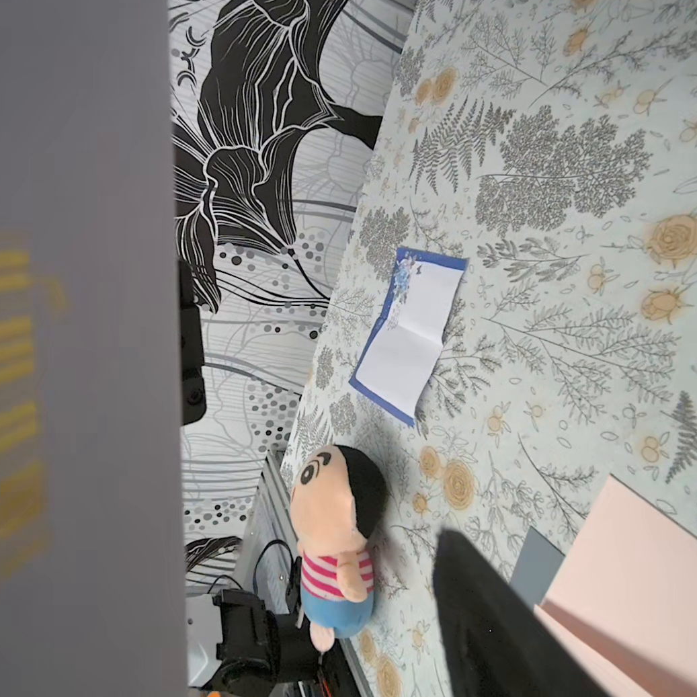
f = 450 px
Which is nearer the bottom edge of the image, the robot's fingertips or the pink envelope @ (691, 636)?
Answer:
The pink envelope @ (691, 636).
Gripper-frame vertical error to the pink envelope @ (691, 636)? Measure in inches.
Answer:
Down: 6.5 in.
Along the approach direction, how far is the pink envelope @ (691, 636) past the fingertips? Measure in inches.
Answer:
3.0 in.
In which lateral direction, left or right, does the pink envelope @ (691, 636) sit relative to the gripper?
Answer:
Right.
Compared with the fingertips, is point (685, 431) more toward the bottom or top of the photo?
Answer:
Top.
